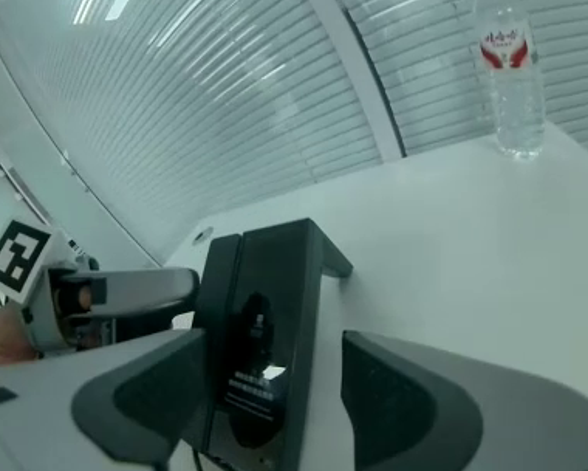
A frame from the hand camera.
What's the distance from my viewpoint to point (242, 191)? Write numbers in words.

Twenty-two inches.

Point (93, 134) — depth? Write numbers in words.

Twenty-two inches.

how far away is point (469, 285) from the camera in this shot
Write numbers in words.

Seven inches.

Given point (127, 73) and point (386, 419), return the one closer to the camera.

Point (386, 419).

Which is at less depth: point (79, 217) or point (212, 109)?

Point (212, 109).

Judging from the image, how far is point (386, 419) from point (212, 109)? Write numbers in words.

Twenty-one inches.

